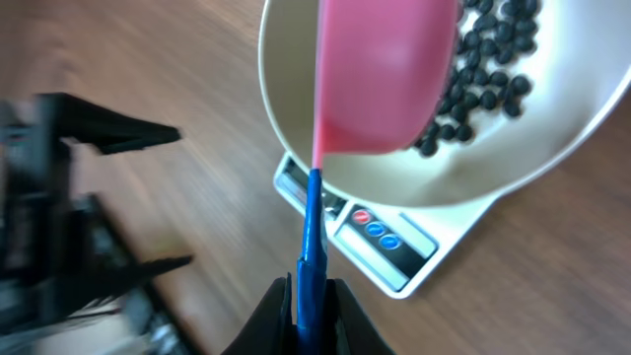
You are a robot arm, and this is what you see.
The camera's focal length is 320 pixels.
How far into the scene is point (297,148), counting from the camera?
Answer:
0.184 metres
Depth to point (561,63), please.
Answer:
0.148 metres
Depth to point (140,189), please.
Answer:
0.458 metres
